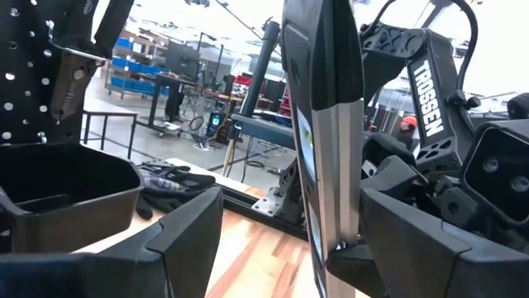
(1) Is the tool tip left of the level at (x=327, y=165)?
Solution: Yes.
